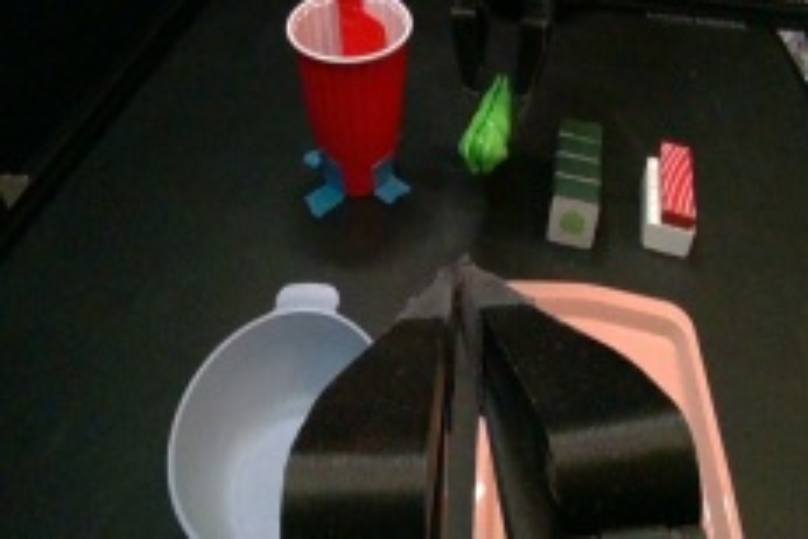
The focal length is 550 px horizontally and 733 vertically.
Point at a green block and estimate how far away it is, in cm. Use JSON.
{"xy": [571, 183], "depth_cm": 47.7}
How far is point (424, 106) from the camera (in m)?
0.62
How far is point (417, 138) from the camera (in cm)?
58.2
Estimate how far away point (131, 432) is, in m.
0.38
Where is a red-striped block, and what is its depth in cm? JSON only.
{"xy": [676, 190], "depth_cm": 49.4}
